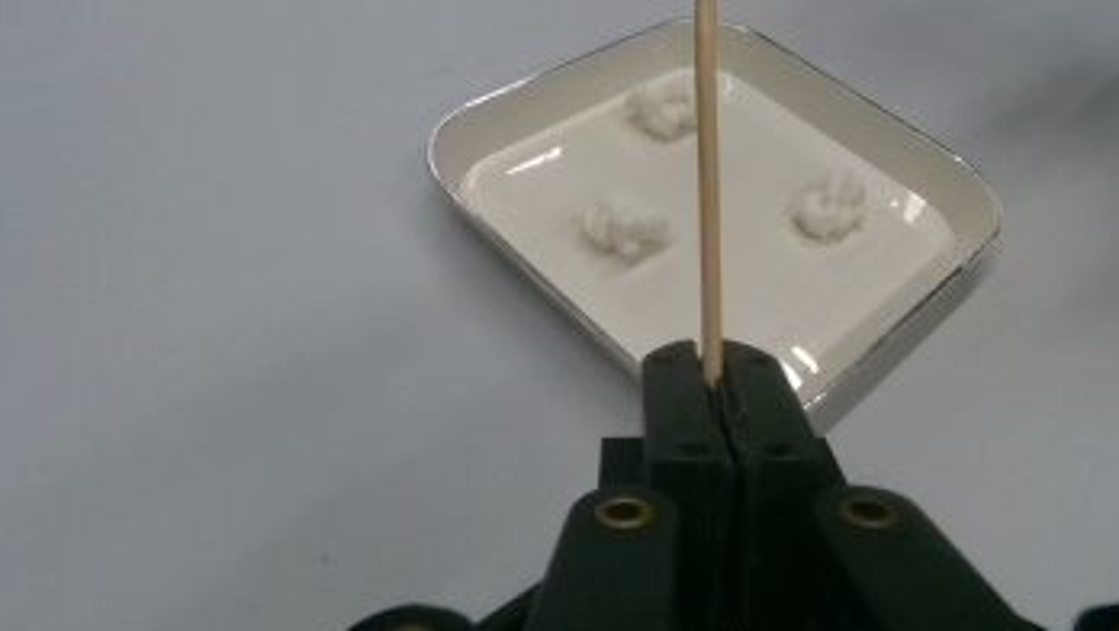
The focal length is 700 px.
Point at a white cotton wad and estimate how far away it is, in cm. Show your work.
Pixel: (831, 207)
Edge pixels: (795, 204), (863, 204)
Apparent span = 863 − 795 = 68 px
Actual span ≈ 2.4 cm
Depth = focal length × actual span ÷ apparent span = 700 × 2.4 ÷ 68 = 24.7 cm
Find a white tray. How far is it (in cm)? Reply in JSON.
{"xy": [541, 146], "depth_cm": 25.0}
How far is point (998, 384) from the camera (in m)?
0.211
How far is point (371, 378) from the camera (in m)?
0.190
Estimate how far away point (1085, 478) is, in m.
0.195
